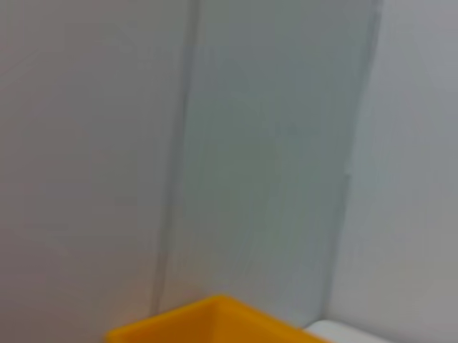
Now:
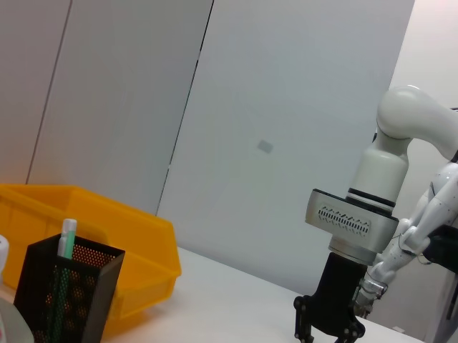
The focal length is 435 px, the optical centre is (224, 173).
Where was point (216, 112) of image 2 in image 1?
[395, 138]
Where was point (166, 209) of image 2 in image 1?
[342, 279]
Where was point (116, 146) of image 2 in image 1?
[268, 220]
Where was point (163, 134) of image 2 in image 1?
[324, 183]
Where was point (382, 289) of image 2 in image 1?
out of view
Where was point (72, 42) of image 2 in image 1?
[190, 95]
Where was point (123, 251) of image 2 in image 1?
out of view
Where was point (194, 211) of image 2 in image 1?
[384, 282]
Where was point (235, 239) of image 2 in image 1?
[456, 321]
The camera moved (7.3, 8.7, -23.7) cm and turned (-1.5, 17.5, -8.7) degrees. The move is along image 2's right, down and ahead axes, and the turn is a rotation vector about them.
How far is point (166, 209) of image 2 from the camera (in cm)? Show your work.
Match in image 1: (342, 279)
Lens distortion: small
Without the rotation = (342, 279) rotated by (1.5, -17.5, 8.7) degrees = (191, 270)
Parallax in y = 270 − 209 = 61 px
Pixels from centre = 270 − 173 = 97 px
Depth = (focal length × move down − pixels from centre × move ahead) / parallax = (435 × 8.7 − 97 × (-23.7)) / 61 = (3784.5 − (-2298.9)) / 61 = 6083.4 / 61 = 99.7 cm
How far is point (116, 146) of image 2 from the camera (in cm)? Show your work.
Match in image 1: (268, 220)
Lens distortion: small
Without the rotation = (268, 220) rotated by (1.5, -17.5, 8.7) degrees = (127, 205)
Parallax in y = 205 − 146 = 59 px
Pixels from centre = 205 − 173 = 32 px
Depth = (focal length × move down − pixels from centre × move ahead) / parallax = (435 × 8.7 − 32 × (-23.7)) / 59 = (3784.5 − (-758.4)) / 59 = 4542.9 / 59 = 77.0 cm
